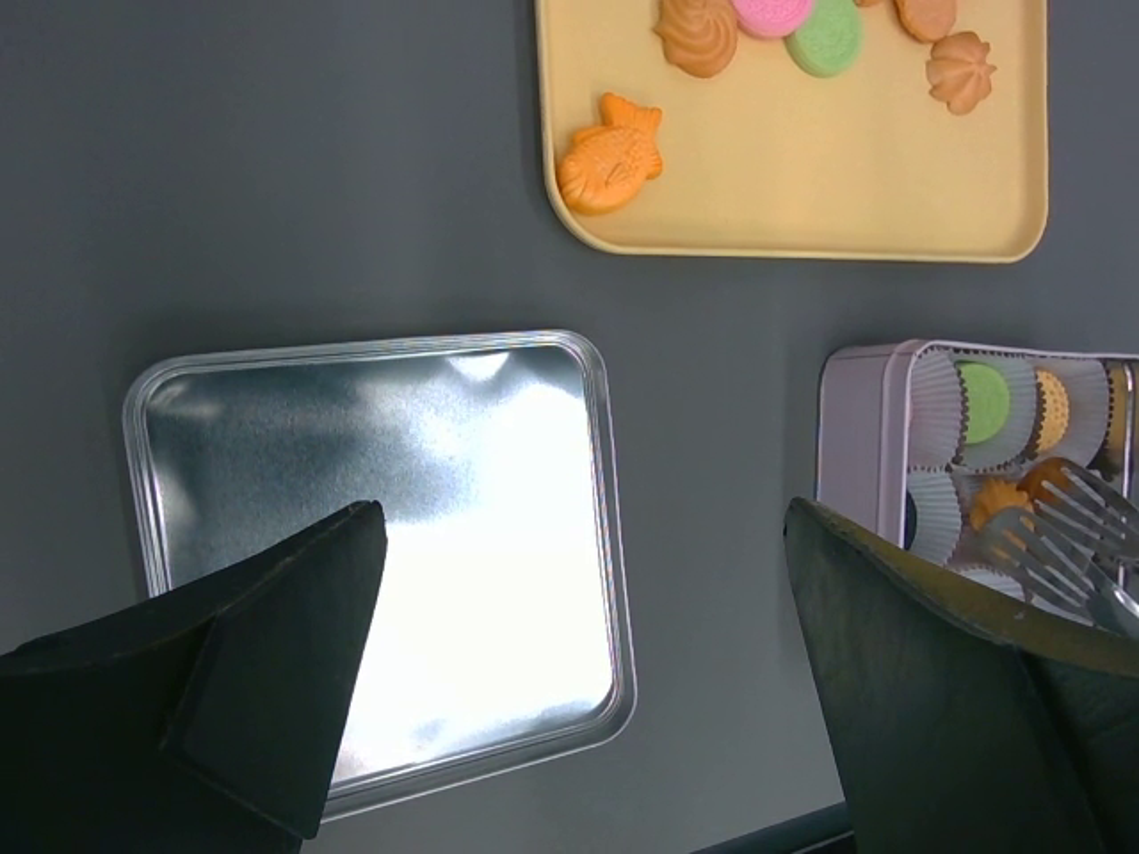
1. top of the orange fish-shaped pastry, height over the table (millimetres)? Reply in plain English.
Measured up from the table, the highest point of the orange fish-shaped pastry is at 20 mm.
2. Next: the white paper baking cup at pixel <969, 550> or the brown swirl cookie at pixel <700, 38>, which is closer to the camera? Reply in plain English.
Comparing the white paper baking cup at pixel <969, 550> with the brown swirl cookie at pixel <700, 38>, the nearer to the camera is the brown swirl cookie.
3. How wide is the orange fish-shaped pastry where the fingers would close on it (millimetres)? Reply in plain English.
The orange fish-shaped pastry is approximately 38 mm in width.
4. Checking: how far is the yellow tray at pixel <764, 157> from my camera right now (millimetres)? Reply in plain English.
From where the picture was taken, the yellow tray at pixel <764, 157> is about 342 mm away.
